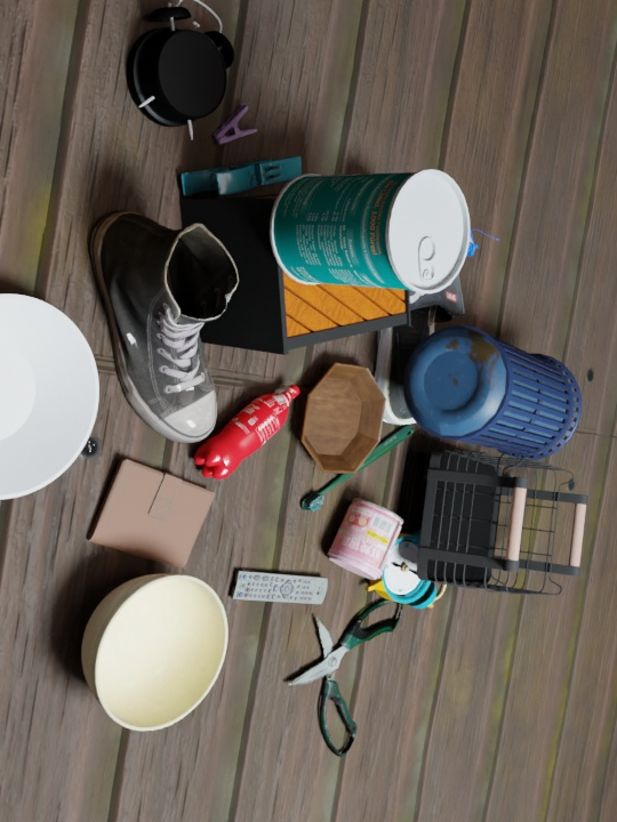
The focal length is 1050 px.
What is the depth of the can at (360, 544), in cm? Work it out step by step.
Opposite edges: (381, 505), (350, 572)
Real size parallel to the image plane ≈ 8.6 cm
Size in the image = √((381 - 350)² + (572 - 505)²) = 74 px
Distance from the camera = focal length · real size / size in the image = 1050 · 8.6 / 74 = 122.0 cm
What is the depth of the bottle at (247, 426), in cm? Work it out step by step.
Opposite edges: (201, 472), (298, 386)
Real size parallel to the image plane ≈ 13.6 cm
Size in the image = √((298 - 201)² + (472 - 386)²) = 130 px
Distance from the camera = focal length · real size / size in the image = 1050 · 13.6 / 130 = 109.8 cm
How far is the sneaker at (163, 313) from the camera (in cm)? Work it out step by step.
Opposite edges: (163, 225), (163, 436)
Real size parallel to the image plane ≈ 19.6 cm
Size in the image = 436 - 225 = 211 px
Distance from the camera = focal length · real size / size in the image = 1050 · 19.6 / 211 = 97.5 cm
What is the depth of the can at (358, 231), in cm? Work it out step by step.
Opposite edges: (269, 239), (471, 229)
Real size parallel to the image plane ≈ 17.4 cm
Size in the image = √((471 - 269)² + (239 - 229)²) = 202 px
Distance from the camera = focal length · real size / size in the image = 1050 · 17.4 / 202 = 90.4 cm
